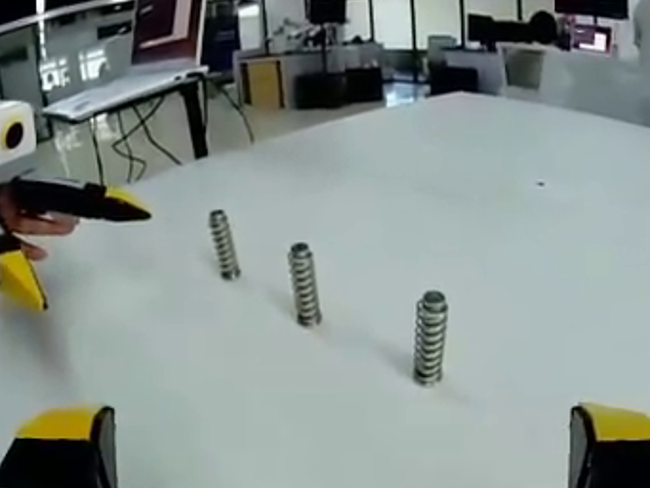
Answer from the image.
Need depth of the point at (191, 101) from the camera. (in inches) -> About 33.4 inches.
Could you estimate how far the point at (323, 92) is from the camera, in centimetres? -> 442.1 centimetres or so.
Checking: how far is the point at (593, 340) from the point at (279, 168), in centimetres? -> Approximately 51.0 centimetres.
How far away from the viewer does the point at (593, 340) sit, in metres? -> The depth is 0.234 metres.
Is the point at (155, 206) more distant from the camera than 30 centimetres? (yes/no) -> Yes.
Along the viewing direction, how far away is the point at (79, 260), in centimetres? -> 40.9 centimetres from the camera.
